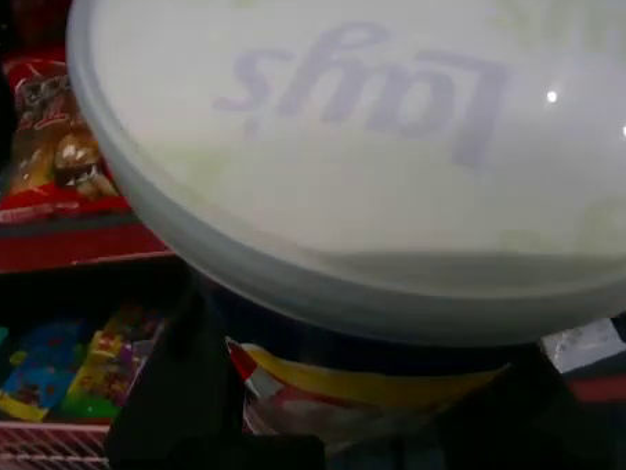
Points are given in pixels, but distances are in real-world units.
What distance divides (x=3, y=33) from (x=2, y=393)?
0.585 m

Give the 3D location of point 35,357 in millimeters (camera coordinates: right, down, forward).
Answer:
(-524, 231, 826)

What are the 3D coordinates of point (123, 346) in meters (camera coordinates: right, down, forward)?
(-0.360, 0.211, 0.839)

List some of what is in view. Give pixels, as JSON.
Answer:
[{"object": "white-lidded chip can", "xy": [408, 138]}]

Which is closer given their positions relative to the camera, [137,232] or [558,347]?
[137,232]

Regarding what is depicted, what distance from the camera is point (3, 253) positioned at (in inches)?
19.92

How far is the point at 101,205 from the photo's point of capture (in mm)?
514

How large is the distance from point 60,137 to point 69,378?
0.482 meters

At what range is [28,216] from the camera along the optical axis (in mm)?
517

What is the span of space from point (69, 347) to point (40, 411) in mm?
132

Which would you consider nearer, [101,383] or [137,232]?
[137,232]

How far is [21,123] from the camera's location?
555mm

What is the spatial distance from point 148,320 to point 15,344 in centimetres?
26.7

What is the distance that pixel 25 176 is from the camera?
0.521 m

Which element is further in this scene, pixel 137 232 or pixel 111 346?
pixel 111 346

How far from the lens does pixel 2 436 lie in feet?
1.842

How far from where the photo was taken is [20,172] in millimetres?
525

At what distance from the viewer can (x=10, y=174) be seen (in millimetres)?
531
